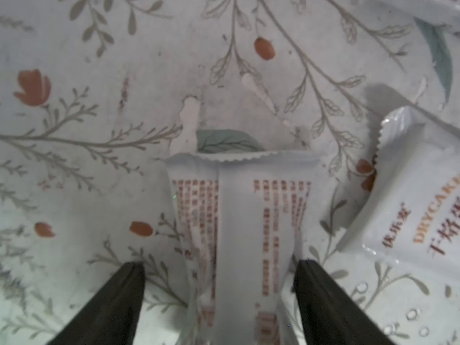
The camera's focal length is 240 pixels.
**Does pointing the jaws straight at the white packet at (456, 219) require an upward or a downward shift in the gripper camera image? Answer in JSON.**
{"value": "up"}

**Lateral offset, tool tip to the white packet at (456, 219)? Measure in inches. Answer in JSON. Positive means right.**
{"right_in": 3.0}

